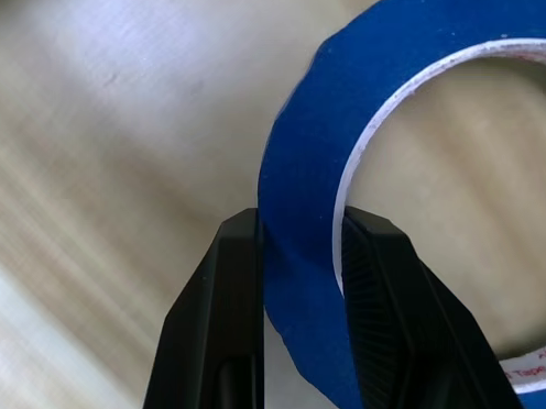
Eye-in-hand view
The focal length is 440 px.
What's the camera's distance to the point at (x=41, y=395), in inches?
4.7 in from the camera.
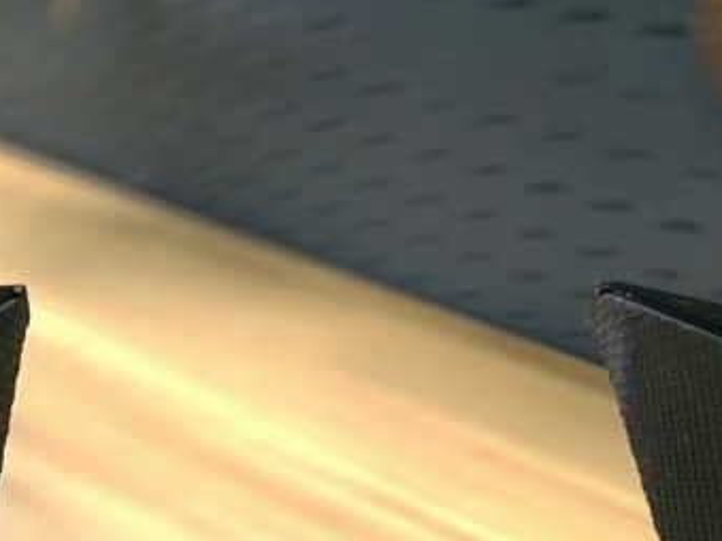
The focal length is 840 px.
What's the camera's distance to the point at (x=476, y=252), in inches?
14.7 in from the camera.
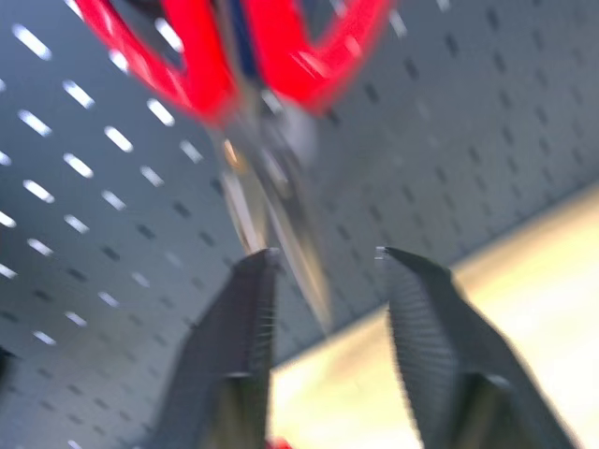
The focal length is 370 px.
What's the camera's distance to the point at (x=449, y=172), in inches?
9.4 in from the camera.
